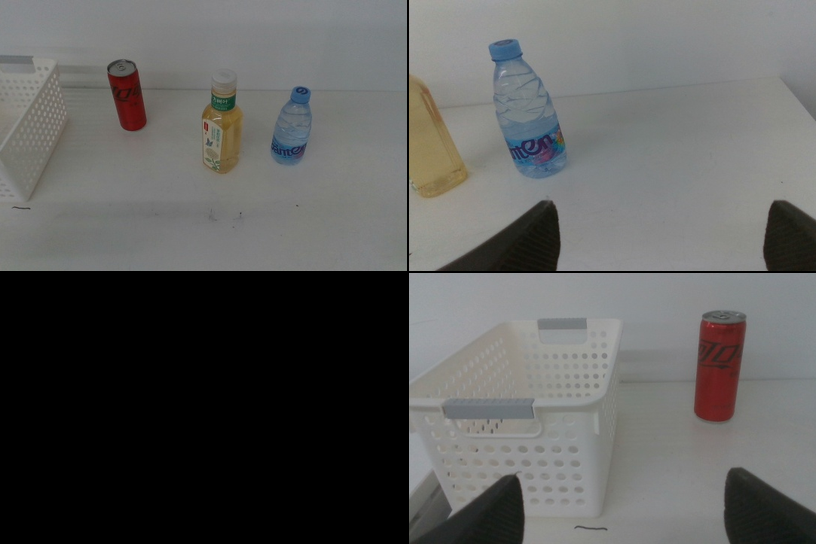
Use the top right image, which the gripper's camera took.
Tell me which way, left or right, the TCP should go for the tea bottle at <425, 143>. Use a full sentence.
The lateral correction needed for the tea bottle at <425, 143> is to the left.
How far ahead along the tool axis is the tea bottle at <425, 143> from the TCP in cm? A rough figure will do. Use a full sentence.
The axial distance from the jaws to the tea bottle at <425, 143> is 26 cm.
